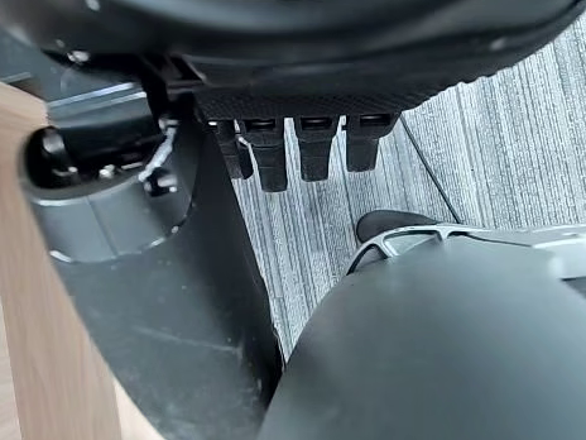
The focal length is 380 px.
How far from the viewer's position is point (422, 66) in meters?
0.061

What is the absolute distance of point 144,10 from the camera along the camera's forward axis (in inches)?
1.80

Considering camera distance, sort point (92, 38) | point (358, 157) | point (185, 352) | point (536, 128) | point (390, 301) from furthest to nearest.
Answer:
point (536, 128) > point (358, 157) > point (390, 301) > point (185, 352) > point (92, 38)

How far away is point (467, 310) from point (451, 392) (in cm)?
2.2

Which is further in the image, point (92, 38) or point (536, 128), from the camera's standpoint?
point (536, 128)

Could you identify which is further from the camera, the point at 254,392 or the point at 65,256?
the point at 254,392

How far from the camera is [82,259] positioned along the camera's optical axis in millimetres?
61

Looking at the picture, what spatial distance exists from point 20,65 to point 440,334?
0.088 m

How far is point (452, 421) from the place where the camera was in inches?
2.48

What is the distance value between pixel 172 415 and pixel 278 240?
1.647 feet

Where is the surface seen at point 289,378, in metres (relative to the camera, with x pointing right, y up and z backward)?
(-0.001, -0.036, -0.087)

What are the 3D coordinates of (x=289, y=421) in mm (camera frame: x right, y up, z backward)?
(-1, -39, -75)

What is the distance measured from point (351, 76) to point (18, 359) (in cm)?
64.5

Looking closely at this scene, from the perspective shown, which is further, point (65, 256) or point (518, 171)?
point (518, 171)

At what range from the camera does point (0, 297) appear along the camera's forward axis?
522 millimetres

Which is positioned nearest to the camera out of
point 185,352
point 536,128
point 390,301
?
point 185,352

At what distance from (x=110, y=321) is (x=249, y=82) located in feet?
0.169

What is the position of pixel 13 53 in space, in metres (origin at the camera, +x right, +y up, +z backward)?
(-0.042, 0.025, -0.054)

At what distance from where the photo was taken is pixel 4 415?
50.0cm

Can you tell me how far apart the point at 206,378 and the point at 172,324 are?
1.9cm

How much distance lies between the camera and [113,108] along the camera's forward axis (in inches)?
2.26

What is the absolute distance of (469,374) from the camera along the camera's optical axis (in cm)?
6.9

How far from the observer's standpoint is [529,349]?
71 millimetres
